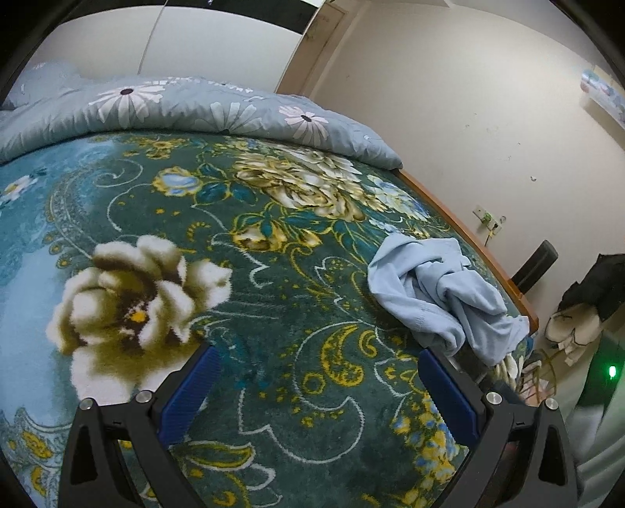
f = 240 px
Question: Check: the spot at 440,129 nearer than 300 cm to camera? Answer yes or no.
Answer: Yes

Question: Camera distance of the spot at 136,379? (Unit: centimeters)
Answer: The camera is 10.4 cm from the spot at 136,379.

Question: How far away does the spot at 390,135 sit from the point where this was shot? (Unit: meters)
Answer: Close to 1.725 m.

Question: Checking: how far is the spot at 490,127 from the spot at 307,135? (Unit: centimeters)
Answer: I get 152.4 cm.

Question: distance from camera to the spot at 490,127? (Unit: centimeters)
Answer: Somewhere near 109.5 cm.

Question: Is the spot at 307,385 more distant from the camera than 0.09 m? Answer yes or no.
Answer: Yes

